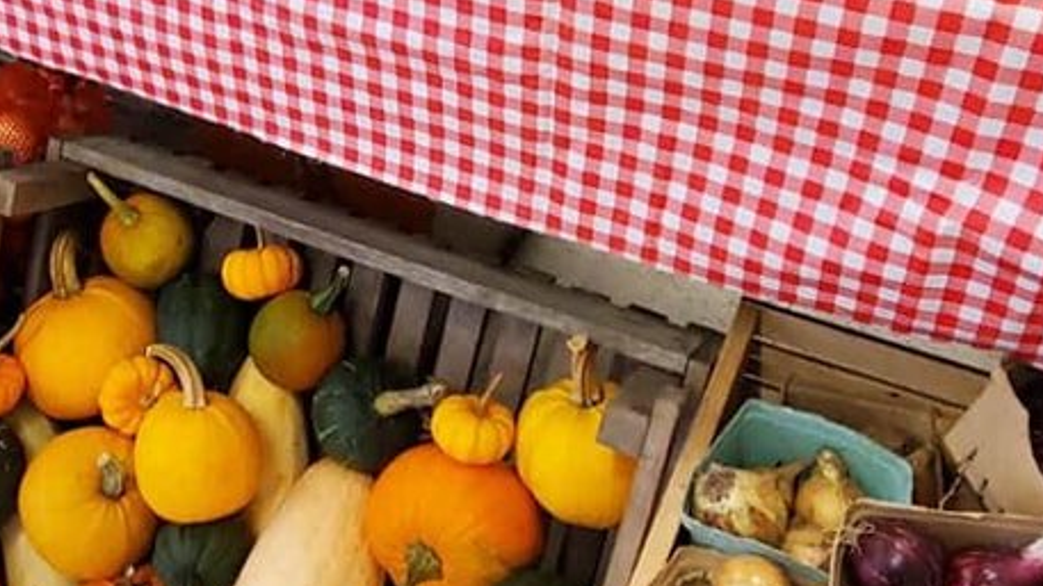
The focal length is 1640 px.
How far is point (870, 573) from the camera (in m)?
1.013
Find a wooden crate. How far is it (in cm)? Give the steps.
Pixel: (409, 329)
Edge pixels: (53, 144), (656, 486)
Size in the image = √((656 − 53)² + (486 − 144)²) = 693 px
Real size ≈ 59.4 cm
Distance = focal length × real size / size in the image = 1640 × 59.4 / 693 = 140.6 cm
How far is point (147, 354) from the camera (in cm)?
145.8
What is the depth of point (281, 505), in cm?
145.4
